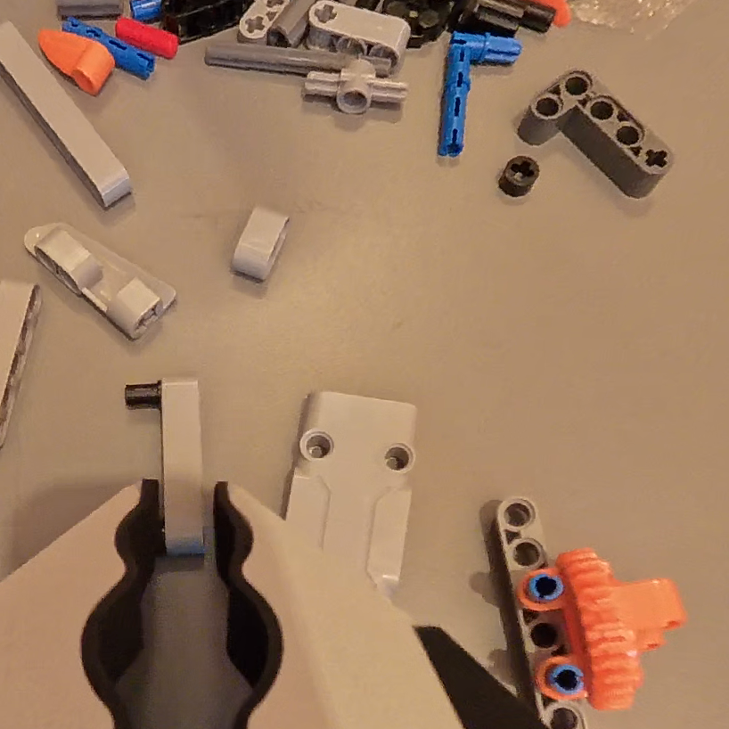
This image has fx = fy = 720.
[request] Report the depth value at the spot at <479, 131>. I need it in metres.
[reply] Around 0.197 m
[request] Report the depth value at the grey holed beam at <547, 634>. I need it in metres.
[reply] Around 0.145 m
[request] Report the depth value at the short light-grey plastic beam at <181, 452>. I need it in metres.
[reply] Around 0.148 m
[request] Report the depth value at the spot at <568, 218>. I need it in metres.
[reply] Around 0.190 m
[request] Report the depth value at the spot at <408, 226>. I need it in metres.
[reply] Around 0.185 m
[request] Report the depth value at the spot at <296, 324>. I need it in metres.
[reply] Around 0.171 m
